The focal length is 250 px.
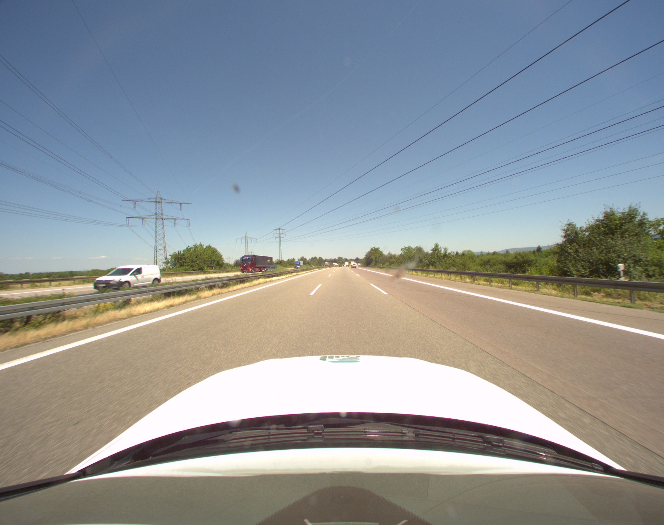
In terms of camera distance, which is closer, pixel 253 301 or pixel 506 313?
pixel 506 313

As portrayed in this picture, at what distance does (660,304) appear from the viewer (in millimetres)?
8075

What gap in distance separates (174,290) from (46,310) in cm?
506

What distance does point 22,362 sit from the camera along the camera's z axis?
414cm

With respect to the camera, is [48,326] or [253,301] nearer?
[48,326]

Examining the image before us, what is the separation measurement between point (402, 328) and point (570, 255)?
49.7 feet

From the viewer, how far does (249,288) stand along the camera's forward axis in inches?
656

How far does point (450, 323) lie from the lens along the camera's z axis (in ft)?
20.1

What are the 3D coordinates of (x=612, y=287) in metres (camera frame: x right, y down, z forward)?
(9.75, 0.93, 8.80)

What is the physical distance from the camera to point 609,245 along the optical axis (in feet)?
41.4

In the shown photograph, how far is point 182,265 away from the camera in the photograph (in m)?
47.8

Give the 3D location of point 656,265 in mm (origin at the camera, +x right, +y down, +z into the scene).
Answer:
(15014, 232, 11667)

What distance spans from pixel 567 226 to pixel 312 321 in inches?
654

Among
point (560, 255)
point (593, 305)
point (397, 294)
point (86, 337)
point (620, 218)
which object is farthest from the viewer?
point (560, 255)

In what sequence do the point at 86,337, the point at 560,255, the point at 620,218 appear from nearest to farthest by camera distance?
the point at 86,337
the point at 620,218
the point at 560,255

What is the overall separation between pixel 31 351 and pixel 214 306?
16.0ft

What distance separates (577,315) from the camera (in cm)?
695

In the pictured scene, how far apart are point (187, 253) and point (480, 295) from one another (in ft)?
181

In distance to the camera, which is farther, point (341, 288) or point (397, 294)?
point (341, 288)

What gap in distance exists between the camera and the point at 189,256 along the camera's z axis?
49900 mm

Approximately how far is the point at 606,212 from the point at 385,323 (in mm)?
15646

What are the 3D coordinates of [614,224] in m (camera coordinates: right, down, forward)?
(14.43, -1.88, 12.90)

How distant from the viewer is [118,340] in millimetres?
5328
